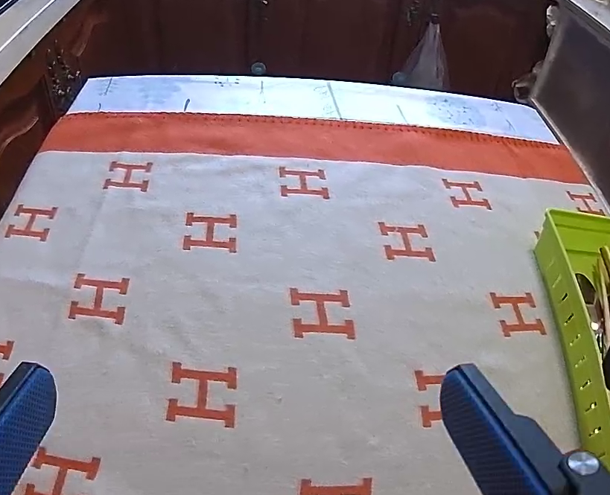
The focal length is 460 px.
1. Let me know the depth of the spot at pixel (541, 298).
15.0 inches
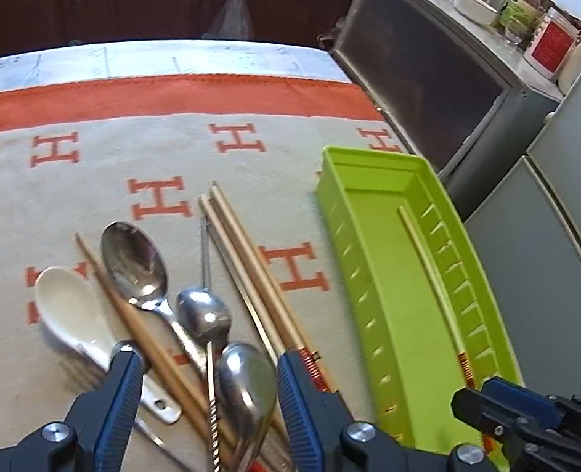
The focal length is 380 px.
2. Let me know the depth of the spot at pixel (479, 80).
25.7 inches
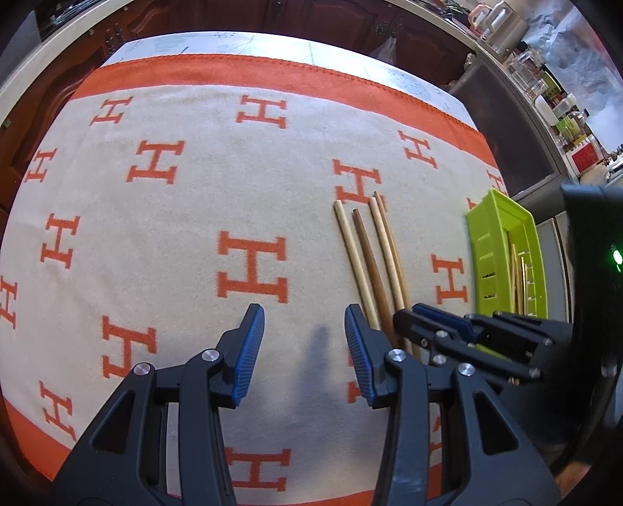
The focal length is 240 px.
3. Let me know the depth of the spot at pixel (482, 331).
4.7 inches
